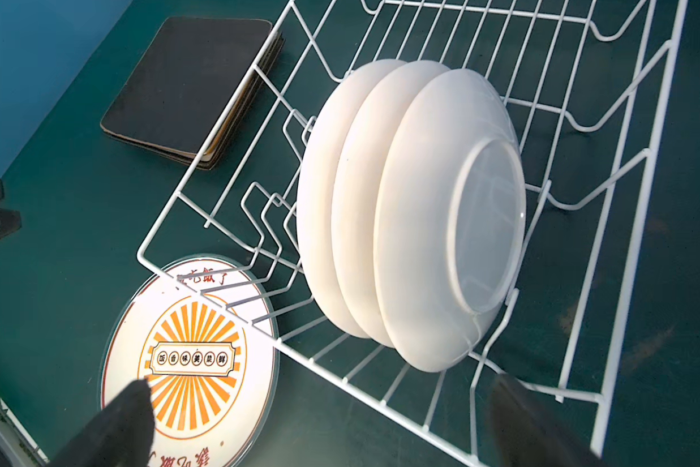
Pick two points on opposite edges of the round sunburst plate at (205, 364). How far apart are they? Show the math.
Physical span ≈ 19.6 cm
Opposite edges: (148, 282), (241, 457)
Span in pixels = √((241 − 148)² + (457 − 282)²) = 198 px
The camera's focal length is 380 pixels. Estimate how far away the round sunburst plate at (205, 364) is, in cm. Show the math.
Distance = focal length × physical span / span in pixels = 380 × 19.6 / 198 = 37.6 cm
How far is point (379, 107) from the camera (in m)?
0.234
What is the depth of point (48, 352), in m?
0.457
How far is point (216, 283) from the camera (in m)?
0.406
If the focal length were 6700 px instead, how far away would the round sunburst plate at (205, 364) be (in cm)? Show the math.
Distance = focal length × physical span / span in pixels = 6700 × 19.6 / 198 = 663.2 cm
